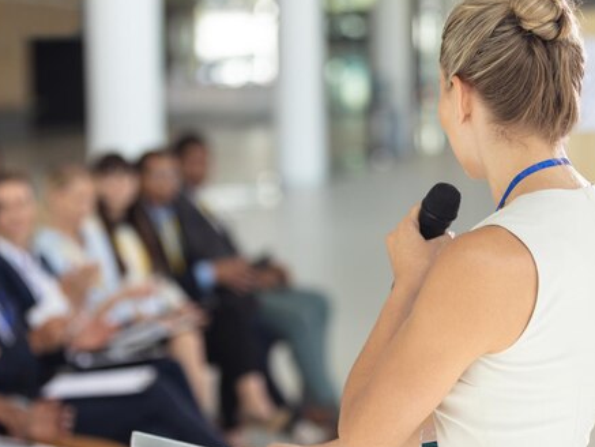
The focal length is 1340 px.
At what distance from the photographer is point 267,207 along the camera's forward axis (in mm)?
15322

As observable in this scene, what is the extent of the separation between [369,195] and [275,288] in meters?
9.82

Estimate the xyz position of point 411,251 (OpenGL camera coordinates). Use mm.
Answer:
(148, -36, -1726)

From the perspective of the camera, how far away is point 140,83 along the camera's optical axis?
9284mm

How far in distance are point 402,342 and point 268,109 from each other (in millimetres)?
31528

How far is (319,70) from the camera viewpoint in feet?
58.3

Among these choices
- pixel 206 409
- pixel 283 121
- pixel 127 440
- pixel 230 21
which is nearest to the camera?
pixel 127 440

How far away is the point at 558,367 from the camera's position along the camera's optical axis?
164cm

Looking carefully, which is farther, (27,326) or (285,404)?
(285,404)

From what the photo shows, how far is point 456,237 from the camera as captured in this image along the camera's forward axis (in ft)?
5.29

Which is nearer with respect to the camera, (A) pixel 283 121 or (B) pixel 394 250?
(B) pixel 394 250

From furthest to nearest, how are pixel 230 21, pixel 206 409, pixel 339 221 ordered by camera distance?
pixel 230 21
pixel 339 221
pixel 206 409

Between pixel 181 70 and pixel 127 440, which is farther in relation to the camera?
pixel 181 70

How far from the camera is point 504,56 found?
1607 mm

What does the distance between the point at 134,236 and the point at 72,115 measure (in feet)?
69.1

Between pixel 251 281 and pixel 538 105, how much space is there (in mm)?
4692

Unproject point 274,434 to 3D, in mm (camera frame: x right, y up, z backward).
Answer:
(-103, -938, -5942)

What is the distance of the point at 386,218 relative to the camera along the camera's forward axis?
555 inches

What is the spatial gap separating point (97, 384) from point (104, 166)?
1462mm

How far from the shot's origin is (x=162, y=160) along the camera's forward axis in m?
6.23

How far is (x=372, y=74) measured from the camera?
21.5 metres

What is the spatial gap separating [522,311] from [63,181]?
4.17 meters

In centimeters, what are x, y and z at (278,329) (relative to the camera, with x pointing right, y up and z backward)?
(-9, -50, -629)
